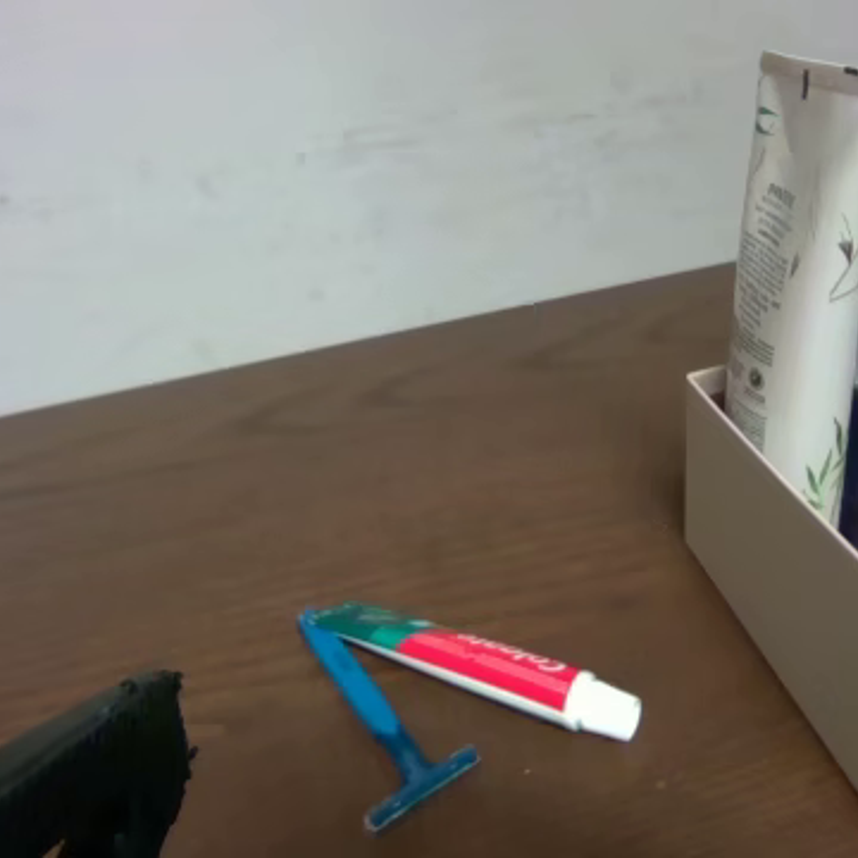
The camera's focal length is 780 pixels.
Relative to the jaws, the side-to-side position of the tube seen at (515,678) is 0.9 cm left.
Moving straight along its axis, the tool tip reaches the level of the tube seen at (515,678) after 15.0 cm.
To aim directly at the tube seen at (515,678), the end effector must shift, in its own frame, down.
